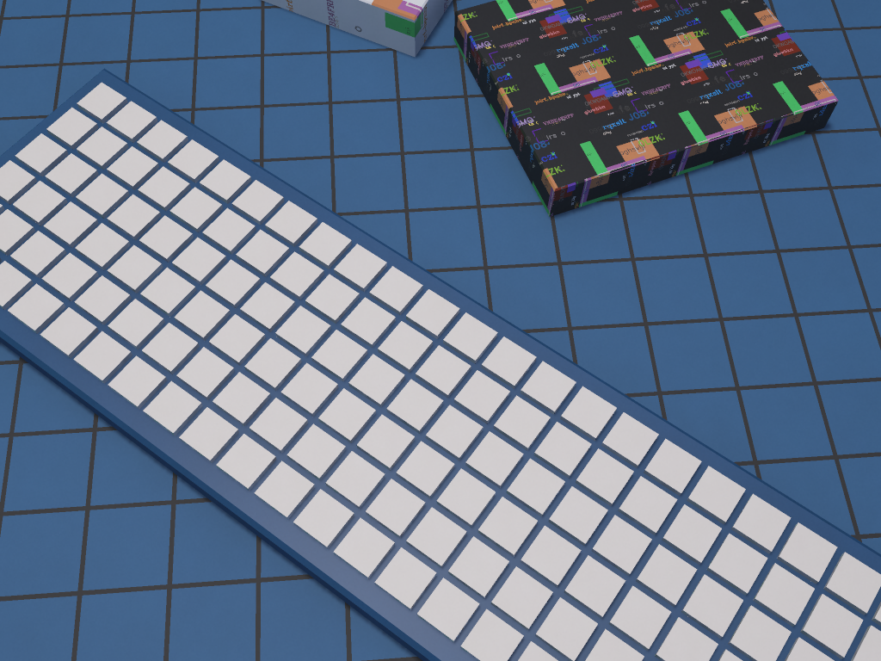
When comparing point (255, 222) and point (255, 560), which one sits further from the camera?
point (255, 222)

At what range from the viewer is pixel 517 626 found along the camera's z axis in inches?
14.28

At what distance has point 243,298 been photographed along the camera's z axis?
0.423 metres

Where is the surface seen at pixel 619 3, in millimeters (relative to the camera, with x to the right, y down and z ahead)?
(89, -162, 502)

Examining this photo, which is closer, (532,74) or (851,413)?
(851,413)

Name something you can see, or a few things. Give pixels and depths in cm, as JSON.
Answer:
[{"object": "box", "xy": [636, 88], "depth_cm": 47.5}]

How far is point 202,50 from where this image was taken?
0.510m

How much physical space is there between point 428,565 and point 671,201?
208 millimetres

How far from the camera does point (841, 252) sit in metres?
0.458

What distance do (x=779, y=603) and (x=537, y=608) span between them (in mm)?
87

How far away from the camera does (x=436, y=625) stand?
0.359m

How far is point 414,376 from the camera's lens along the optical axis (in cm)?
40.9

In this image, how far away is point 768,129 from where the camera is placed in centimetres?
47.3

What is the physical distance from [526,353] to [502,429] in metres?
0.035

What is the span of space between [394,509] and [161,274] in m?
0.142

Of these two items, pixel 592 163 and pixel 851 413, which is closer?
pixel 851 413

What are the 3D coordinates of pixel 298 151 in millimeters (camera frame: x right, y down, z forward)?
(-67, -85, 481)

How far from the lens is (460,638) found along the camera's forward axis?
360 mm
